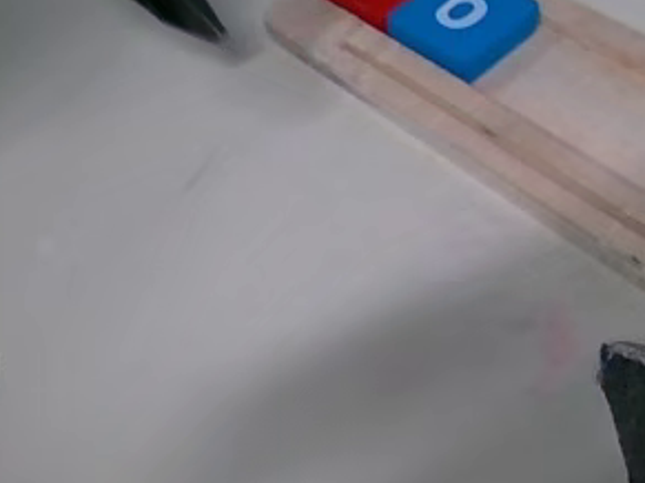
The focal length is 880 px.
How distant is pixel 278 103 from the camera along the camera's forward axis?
256 mm

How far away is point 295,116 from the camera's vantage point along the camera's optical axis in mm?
252

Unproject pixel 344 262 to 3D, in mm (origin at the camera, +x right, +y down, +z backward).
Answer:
(5, 6, -220)

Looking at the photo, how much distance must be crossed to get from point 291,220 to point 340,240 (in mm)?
15

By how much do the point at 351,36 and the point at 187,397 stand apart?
120 mm

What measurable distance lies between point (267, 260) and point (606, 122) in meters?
0.093

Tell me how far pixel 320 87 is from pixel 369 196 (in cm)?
4.3

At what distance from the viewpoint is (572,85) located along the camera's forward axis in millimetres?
243

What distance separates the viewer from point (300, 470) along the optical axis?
0.189 m

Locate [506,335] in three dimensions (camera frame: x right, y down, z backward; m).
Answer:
(0.041, 0.021, -0.200)

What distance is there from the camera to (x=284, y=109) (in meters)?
0.254

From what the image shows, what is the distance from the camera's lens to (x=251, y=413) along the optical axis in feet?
0.655

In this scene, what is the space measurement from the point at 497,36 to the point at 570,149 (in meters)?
0.041

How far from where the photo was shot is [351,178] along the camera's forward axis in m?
0.236

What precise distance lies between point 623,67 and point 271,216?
0.331ft

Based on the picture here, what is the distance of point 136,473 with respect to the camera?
194mm

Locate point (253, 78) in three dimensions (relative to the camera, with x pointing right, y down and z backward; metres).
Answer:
(-0.021, -0.048, -0.263)

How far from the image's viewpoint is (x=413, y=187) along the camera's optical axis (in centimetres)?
23.0
